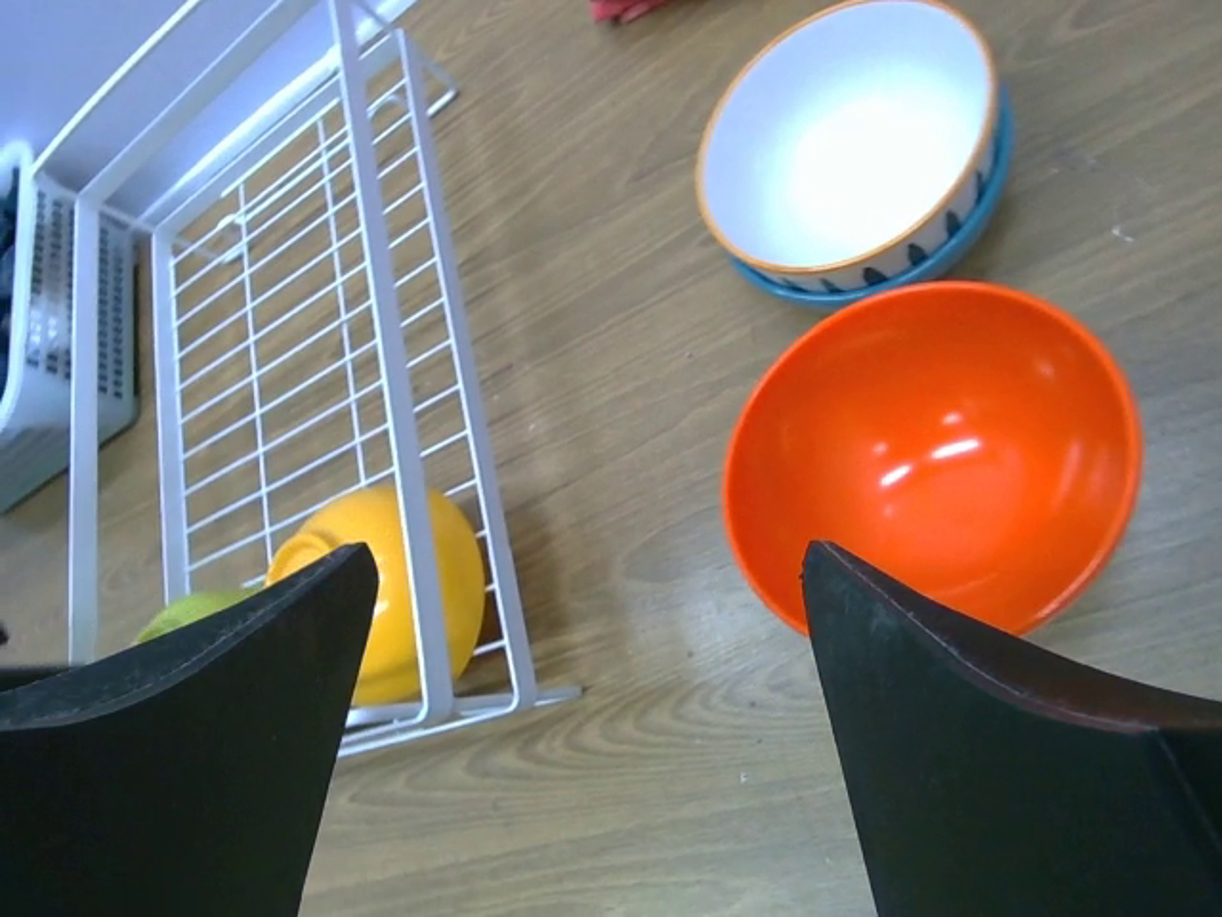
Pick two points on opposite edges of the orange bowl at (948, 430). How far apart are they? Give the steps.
True span ≈ 11.2 cm
Edges: (728, 456), (1140, 456)
Span in the image = 1140 - 728 = 412 px
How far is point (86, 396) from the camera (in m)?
0.469
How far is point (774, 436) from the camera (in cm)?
25.4
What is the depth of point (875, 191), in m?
0.267
